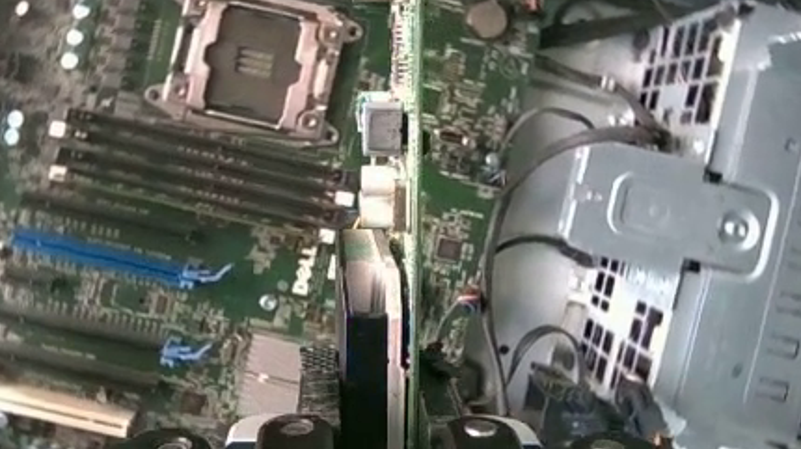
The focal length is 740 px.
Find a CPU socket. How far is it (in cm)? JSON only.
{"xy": [254, 66], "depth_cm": 38.3}
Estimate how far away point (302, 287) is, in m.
0.39
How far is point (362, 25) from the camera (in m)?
0.39
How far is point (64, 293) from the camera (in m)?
0.38
